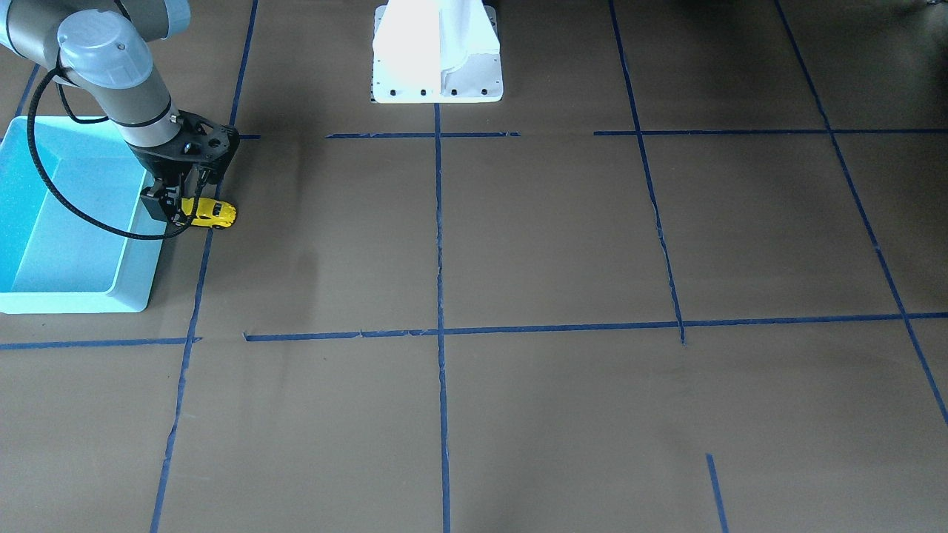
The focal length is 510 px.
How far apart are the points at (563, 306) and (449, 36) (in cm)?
55.9
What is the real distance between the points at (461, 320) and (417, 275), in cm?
11.3
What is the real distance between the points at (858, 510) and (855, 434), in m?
0.110
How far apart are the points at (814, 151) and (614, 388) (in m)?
0.657
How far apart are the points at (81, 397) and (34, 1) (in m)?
0.543
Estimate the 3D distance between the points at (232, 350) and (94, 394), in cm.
20.6
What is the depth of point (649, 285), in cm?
88.4
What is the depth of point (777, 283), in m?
0.894
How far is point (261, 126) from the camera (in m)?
0.979
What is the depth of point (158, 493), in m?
0.723
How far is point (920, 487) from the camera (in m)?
0.764
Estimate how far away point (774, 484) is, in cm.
75.7
